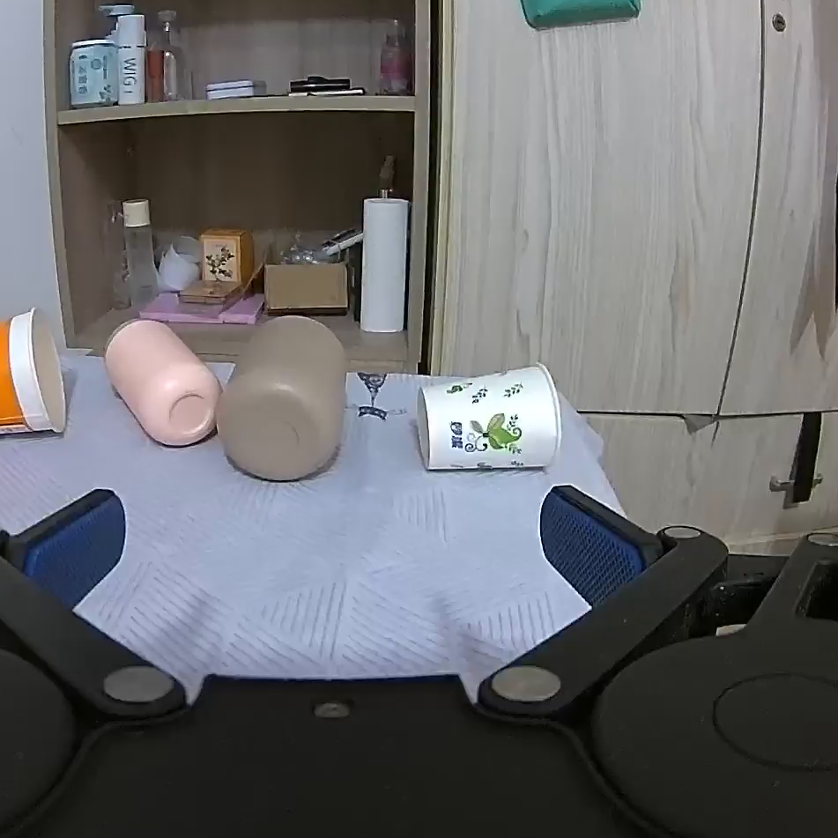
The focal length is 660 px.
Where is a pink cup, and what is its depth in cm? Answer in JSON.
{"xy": [159, 378], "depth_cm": 42.2}
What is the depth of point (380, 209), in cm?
84.4
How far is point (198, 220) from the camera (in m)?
1.084
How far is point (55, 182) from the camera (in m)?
0.813
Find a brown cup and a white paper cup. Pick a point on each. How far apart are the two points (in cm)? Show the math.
Brown cup: at (282, 398), depth ≈ 37.6 cm
White paper cup: at (502, 419), depth ≈ 38.9 cm
Difference in the image plane ≈ 13.3 cm
Depth difference = 38.9 − 37.6 = 1.3 cm
Distance = √(difference in the image plane² + depth difference²) = √(13.3² + 1.3²) = 13.4 cm
